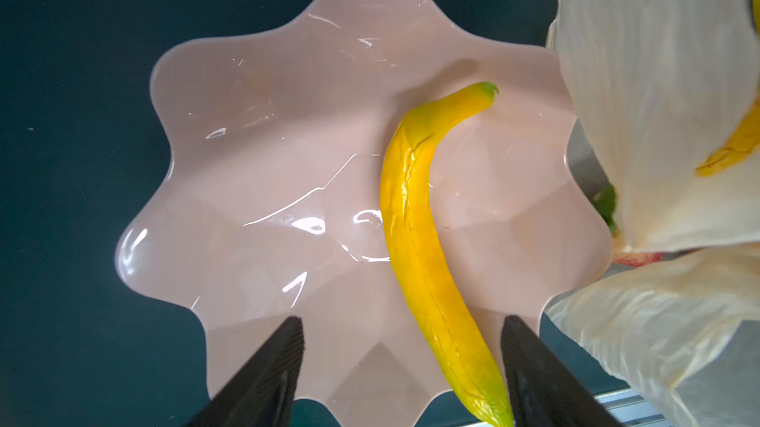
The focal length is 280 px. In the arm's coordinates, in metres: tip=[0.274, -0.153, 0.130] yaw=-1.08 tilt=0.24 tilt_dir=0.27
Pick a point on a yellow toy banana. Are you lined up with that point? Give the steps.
Yellow toy banana: at (422, 246)
Spot straight below the gripper: (392, 231)
Offset right in the picture ≈ 0.019 m
Offset up in the picture ≈ -0.011 m
Picture right, in the arm's axes = (cos(yaw), sin(yaw)) = (cos(-1.08), sin(-1.08)) = (0.471, -0.882)
Picture up, in the arm's axes = (-sin(yaw), cos(yaw)) = (0.882, 0.471)
Move = offset right × picture right + offset up × picture up = 0.019 × (0.471, -0.882) + (-0.011) × (0.882, 0.471) = (-0.001, -0.022) m
Goal = tip + move = (0.274, -0.153) + (-0.001, -0.022) = (0.273, -0.175) m
Distance to move = √((-0.001)² + (-0.022)²) = 0.022 m
Lined up (within 0.02 m)? 0.022 ≥ 0.02, so no
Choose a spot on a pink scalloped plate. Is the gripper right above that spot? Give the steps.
Pink scalloped plate: at (263, 175)
Spot straight below the gripper: (392, 231)
Offset right in the picture ≈ -0.079 m
Offset up in the picture ≈ 0.032 m
Picture right, in the arm's axes = (cos(yaw), sin(yaw)) = (cos(-1.08), sin(-1.08)) = (0.471, -0.882)
Picture up, in the arm's axes = (-sin(yaw), cos(yaw)) = (0.882, 0.471)
Move = offset right × picture right + offset up × picture up = -0.079 × (0.471, -0.882) + 0.032 × (0.882, 0.471) = (-0.009, 0.085) m
Goal = tip + move = (0.274, -0.153) + (-0.009, 0.085) = (0.265, -0.068) m
Distance to move = √((-0.009)² + 0.085²) = 0.085 m
Lined up (within 0.02 m)? 0.085 ≥ 0.02, so no
